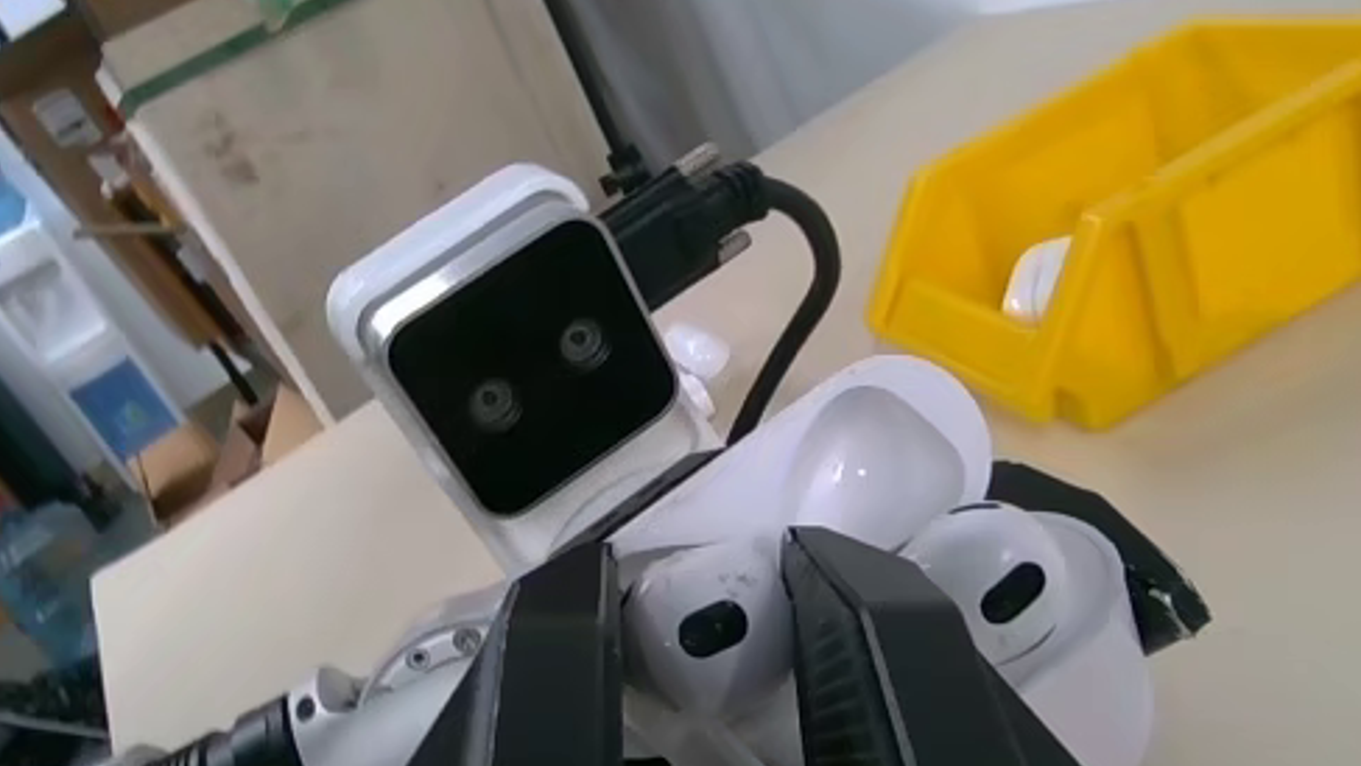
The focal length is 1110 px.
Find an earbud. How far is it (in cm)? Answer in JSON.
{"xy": [987, 557], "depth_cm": 11.9}
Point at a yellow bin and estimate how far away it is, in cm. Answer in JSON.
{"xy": [1231, 174], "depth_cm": 34.7}
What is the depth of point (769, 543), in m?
0.11
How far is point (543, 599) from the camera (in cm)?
8.2
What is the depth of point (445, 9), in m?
1.01
